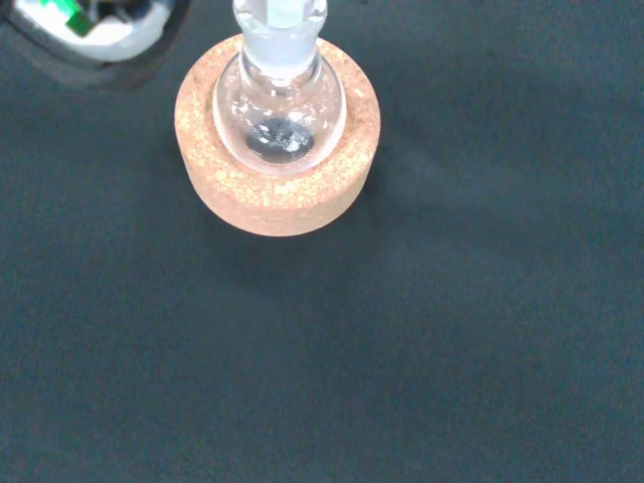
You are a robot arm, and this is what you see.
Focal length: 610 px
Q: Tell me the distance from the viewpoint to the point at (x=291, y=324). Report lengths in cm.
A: 23.9 cm
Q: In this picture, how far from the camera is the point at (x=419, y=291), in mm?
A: 248 mm
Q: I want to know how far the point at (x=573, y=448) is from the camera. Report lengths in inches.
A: 9.2 in
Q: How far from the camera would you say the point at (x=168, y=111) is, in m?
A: 0.264 m
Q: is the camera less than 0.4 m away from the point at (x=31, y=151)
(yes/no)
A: yes
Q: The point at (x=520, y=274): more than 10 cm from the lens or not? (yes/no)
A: yes
